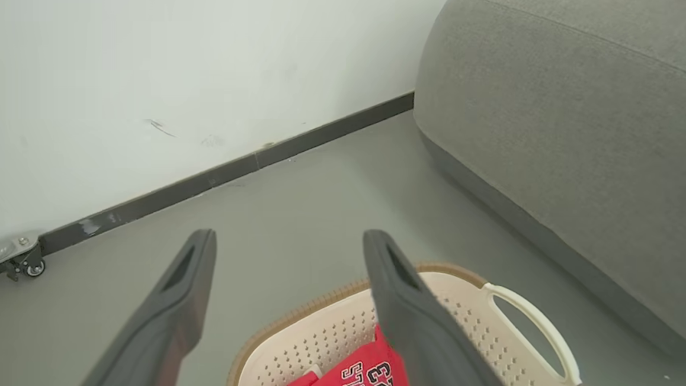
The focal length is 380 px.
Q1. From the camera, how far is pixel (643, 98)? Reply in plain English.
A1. Seen from the camera, pixel (643, 98) lies at a depth of 36.9 cm.

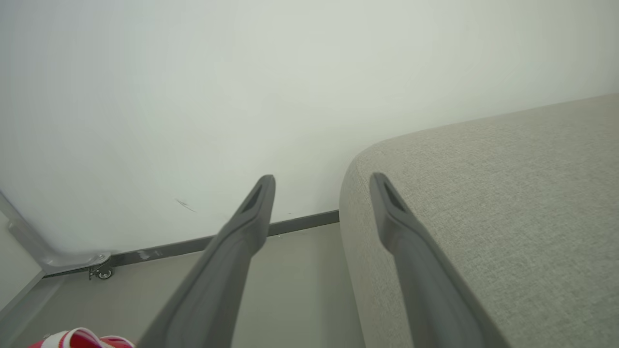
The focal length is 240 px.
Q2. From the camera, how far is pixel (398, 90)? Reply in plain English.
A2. Seen from the camera, pixel (398, 90) lies at a depth of 56.9 cm.

